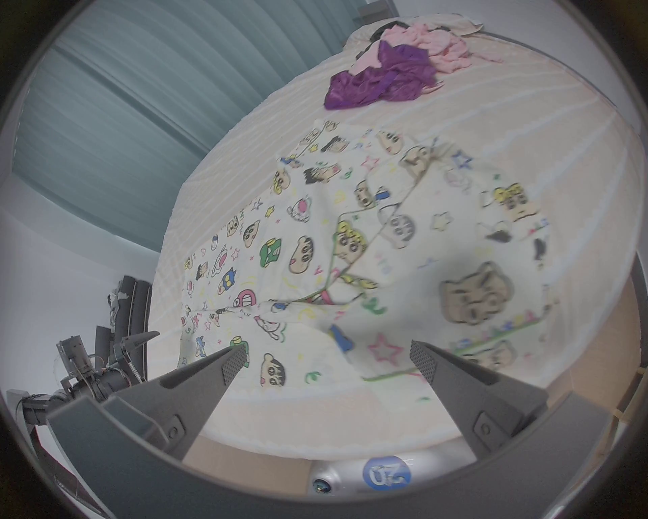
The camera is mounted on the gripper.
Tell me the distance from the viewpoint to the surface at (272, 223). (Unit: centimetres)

27.6

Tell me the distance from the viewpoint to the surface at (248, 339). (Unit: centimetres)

21.4

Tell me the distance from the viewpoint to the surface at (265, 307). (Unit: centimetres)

21.4

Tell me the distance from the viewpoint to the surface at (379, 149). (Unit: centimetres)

21.6

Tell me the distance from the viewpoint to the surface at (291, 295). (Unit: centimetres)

20.7

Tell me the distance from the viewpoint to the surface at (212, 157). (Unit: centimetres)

80.1

